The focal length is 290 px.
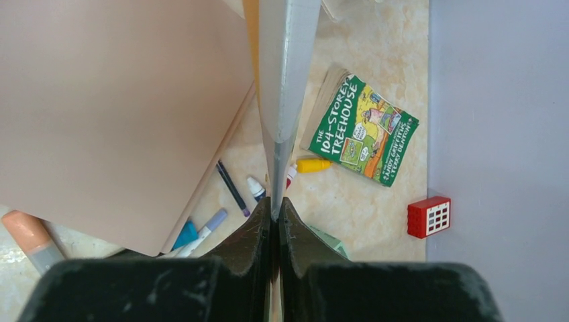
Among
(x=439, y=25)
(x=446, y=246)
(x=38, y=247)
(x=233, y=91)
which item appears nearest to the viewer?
(x=38, y=247)

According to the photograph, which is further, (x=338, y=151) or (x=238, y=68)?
(x=338, y=151)

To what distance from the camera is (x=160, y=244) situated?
0.337 meters

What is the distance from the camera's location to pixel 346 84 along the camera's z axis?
0.426 m

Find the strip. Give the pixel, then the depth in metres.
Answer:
[285, 80], 0.096 metres

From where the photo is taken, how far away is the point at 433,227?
582 millimetres

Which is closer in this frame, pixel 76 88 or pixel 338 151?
pixel 76 88

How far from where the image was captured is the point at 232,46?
1.231ft

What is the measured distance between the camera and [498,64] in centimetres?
49.4

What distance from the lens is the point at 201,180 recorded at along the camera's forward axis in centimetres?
36.1

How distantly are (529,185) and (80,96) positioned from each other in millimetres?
658

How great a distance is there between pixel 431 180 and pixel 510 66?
257mm

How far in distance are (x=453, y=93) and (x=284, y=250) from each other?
607 mm

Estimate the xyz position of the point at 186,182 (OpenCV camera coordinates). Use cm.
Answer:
(-11.8, 2.3, 34.7)

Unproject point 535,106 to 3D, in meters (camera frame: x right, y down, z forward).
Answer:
(0.403, -0.090, 0.461)

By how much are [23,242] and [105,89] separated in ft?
0.562

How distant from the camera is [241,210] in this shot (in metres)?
0.408

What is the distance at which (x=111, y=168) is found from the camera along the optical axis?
0.308m
